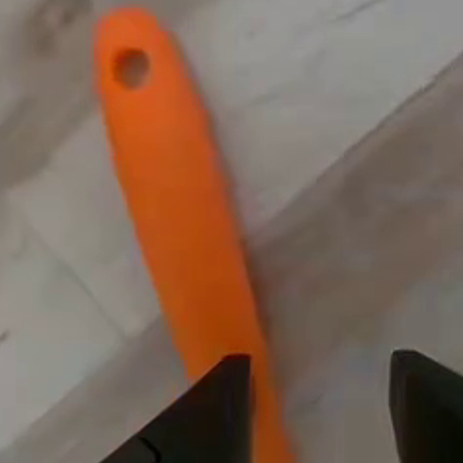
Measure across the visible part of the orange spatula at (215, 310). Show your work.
Actual size ≈ 1.7 cm
Edges: (169, 325), (257, 298)
Size in the image = √((257 - 169)² + (325 - 298)²) = 92 px
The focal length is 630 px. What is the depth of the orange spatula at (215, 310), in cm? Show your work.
Distance = focal length · actual size / size in the image = 630 · 1.7 / 92 = 11.6 cm
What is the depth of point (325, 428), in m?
0.123
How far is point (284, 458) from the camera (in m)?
0.120
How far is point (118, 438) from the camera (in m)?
0.133
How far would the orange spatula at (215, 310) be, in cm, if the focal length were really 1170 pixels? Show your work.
Distance = focal length · actual size / size in the image = 1170 · 1.7 / 92 = 21.6 cm
